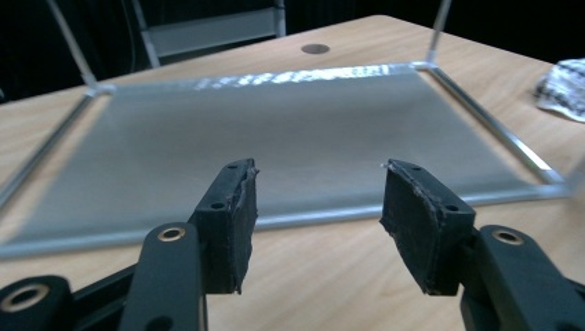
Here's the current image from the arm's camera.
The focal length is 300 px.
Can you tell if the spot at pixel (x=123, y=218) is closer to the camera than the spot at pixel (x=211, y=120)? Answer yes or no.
yes
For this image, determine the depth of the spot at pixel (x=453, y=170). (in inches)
Roughly 10.9 inches.
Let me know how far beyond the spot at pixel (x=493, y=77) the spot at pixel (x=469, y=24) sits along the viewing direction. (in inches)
Roughly 24.4 inches farther from the camera.
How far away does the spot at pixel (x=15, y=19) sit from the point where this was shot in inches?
Approximately 49.6 inches.
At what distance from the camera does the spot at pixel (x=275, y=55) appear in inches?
Depth: 19.5 inches.
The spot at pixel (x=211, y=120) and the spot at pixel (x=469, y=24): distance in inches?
Somewhere around 42.9 inches.
